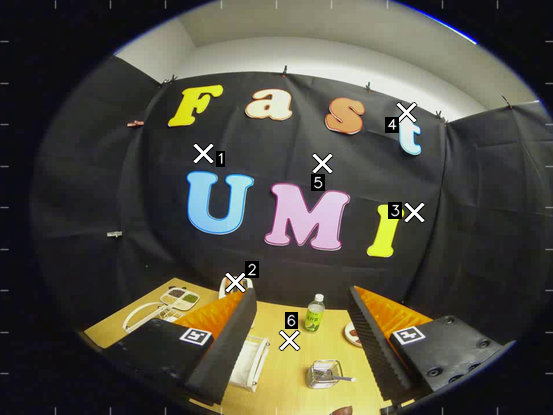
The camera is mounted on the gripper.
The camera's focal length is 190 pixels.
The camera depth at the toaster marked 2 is 0.69 metres.
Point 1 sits 0.88 metres from the camera.
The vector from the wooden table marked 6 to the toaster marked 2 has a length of 0.33 metres.
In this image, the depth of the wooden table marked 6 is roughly 0.52 metres.
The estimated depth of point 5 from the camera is 0.84 metres.
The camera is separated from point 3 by 0.81 metres.
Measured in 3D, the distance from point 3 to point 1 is 1.16 metres.
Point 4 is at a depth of 0.81 metres.
